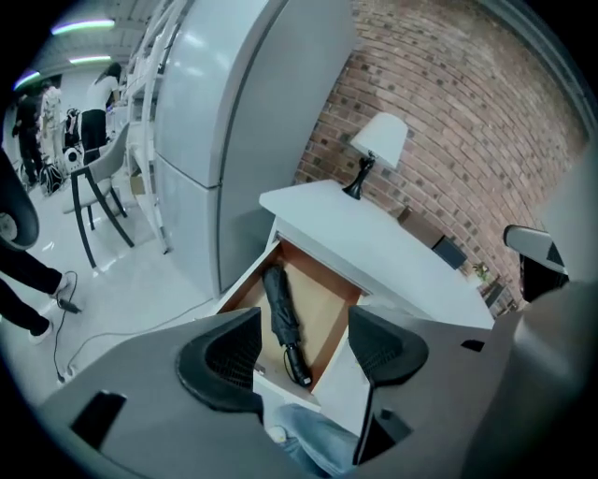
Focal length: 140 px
the black umbrella-the spot at (408, 224) closer to camera: The black umbrella
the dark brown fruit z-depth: No dark brown fruit in view
